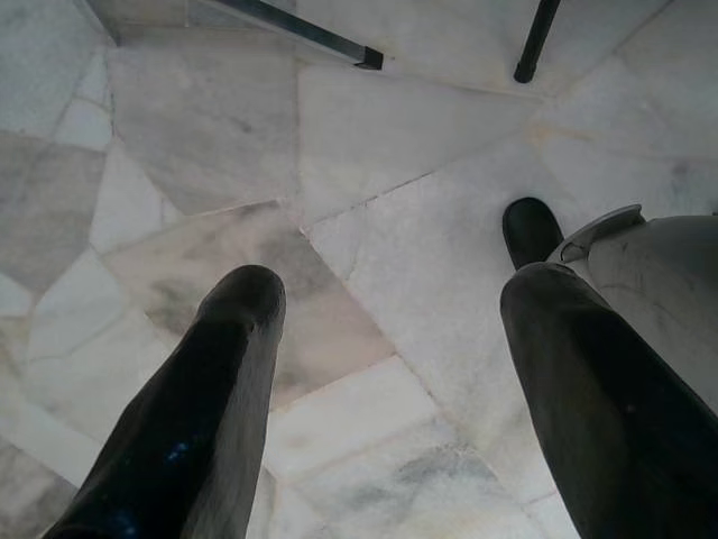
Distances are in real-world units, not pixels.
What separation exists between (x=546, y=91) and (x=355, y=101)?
0.786 feet

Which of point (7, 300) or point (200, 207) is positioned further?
point (7, 300)

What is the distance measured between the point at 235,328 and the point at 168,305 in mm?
666

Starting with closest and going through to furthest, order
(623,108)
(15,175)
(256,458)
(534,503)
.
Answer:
(256,458) → (623,108) → (534,503) → (15,175)

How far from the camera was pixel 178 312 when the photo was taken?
0.677 m

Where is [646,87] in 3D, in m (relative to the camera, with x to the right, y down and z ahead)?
(0.340, -0.222, 0.526)

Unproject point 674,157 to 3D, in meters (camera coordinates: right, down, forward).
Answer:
(0.376, -0.138, 0.530)

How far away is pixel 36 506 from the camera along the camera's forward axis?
0.805 meters

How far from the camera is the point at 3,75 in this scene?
2.215ft

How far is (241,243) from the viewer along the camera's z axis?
25.23 inches

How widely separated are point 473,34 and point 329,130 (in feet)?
0.709

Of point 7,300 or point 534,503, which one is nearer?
point 534,503

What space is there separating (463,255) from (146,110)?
495 mm

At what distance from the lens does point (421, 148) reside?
22.83 inches

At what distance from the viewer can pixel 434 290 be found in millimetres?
601

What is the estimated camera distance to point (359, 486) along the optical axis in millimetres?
663

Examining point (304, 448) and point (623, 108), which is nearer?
point (623, 108)

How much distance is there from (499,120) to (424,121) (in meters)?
0.094

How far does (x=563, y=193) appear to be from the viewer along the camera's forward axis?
558 mm

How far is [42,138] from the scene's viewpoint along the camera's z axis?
0.678 m

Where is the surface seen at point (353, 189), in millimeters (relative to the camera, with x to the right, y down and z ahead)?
(-9, -113, 603)

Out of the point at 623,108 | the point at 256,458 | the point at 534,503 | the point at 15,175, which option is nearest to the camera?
the point at 256,458

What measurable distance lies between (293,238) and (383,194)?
0.139 metres
